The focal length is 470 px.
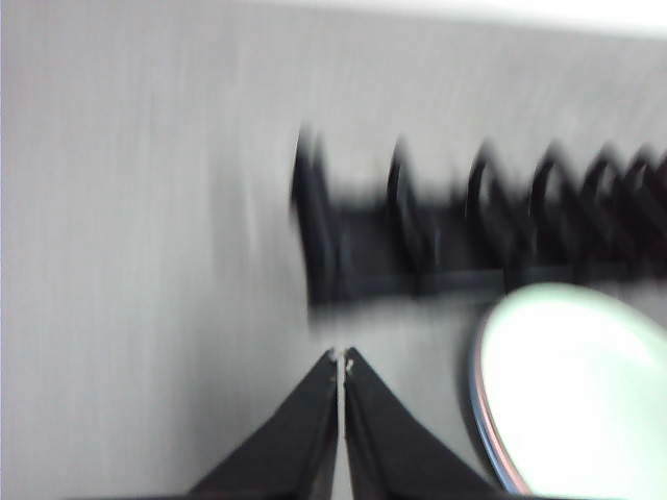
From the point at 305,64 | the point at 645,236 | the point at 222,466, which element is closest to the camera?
the point at 222,466

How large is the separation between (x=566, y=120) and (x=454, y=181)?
23.0 centimetres

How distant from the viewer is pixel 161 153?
0.451 meters

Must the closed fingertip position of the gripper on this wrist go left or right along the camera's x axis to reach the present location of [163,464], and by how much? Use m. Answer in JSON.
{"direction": "left", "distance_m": 0.111}

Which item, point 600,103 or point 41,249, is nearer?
point 41,249

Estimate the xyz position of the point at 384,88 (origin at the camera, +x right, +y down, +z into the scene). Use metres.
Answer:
(0.053, -0.203, 0.590)

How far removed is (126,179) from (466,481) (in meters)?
0.423

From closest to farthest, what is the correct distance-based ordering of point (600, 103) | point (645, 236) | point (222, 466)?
point (222, 466)
point (645, 236)
point (600, 103)

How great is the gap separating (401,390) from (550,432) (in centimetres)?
11.4

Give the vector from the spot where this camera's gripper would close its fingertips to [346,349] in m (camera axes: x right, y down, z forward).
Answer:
(0.003, 0.047, 0.241)

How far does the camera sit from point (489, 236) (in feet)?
1.458

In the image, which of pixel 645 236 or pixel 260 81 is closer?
pixel 645 236

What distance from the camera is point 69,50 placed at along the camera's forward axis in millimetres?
514

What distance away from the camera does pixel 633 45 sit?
80.4 cm

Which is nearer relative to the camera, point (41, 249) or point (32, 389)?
point (32, 389)

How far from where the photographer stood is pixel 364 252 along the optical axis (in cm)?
41.6

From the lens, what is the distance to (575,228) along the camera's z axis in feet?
1.477

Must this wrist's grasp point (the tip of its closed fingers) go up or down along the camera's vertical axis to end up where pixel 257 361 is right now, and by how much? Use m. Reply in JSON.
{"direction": "down", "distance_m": 0.051}

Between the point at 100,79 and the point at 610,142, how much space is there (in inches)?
24.07

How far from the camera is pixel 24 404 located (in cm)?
29.8

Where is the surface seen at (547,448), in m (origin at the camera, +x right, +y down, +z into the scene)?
(0.149, 0.143, 0.344)

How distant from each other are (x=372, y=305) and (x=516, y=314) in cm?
12.0

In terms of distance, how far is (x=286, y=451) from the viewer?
0.077 meters

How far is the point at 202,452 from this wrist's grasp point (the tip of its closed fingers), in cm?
22.1

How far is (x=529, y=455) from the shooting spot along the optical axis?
0.338 meters

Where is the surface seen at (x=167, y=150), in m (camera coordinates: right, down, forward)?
(-0.167, -0.096, 0.455)

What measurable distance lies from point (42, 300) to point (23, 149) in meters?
0.164
